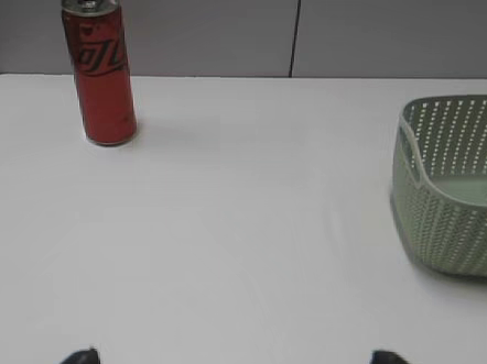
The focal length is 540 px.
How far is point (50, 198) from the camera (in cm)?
51.2
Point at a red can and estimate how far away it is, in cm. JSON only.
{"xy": [100, 72], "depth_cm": 51.2}
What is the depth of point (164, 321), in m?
0.42
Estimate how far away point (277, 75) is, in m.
0.69
